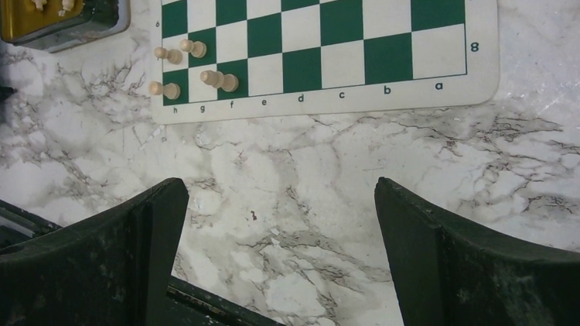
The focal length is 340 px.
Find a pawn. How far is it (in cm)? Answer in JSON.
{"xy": [189, 46], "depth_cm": 32.3}
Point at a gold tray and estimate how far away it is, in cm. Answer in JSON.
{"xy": [23, 20], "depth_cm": 43.9}
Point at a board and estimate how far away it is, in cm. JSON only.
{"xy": [342, 33], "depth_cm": 27.9}
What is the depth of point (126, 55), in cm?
39.6
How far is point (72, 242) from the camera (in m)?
0.08
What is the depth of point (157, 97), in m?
0.37
